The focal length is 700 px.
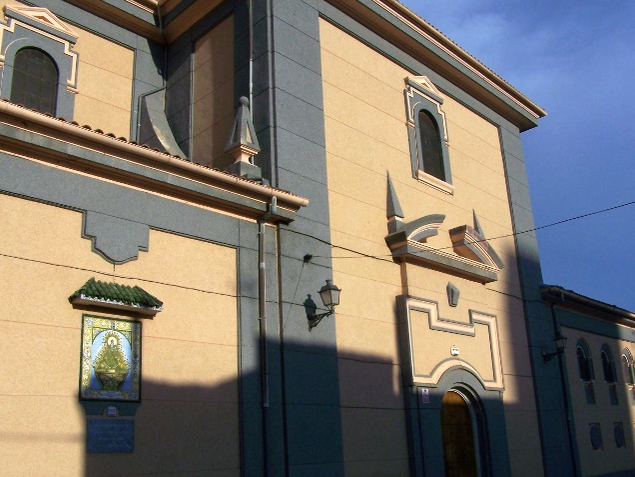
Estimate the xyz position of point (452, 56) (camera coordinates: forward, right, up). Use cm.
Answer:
(1620, 314, 421)

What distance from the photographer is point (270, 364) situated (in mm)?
9902

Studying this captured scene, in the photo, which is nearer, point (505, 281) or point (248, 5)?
point (248, 5)

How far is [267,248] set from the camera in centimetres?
1054

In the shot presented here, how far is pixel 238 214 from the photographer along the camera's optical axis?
410 inches

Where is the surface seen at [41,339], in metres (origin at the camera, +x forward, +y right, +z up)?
(7.91, -3.12, -1.14)

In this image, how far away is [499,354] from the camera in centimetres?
1456

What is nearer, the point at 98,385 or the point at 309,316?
the point at 98,385

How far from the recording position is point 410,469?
11690 mm

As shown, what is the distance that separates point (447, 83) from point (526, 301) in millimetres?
5464

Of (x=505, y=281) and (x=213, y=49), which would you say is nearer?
(x=213, y=49)

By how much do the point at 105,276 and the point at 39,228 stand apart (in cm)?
95

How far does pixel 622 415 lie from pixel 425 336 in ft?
34.2

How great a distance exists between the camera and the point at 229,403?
9.38 meters

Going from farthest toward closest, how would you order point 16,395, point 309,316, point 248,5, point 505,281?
1. point 505,281
2. point 248,5
3. point 309,316
4. point 16,395

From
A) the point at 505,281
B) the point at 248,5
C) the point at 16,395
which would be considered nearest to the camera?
the point at 16,395

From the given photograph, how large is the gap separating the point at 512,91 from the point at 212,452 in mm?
12945

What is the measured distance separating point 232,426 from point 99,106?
6544 millimetres

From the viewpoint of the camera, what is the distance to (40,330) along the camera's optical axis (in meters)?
7.93

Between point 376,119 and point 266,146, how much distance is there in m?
3.14

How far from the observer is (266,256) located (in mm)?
10456

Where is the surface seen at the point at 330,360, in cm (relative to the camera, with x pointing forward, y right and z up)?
(1077, 21, -190)

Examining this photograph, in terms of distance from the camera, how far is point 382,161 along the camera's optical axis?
13390 millimetres
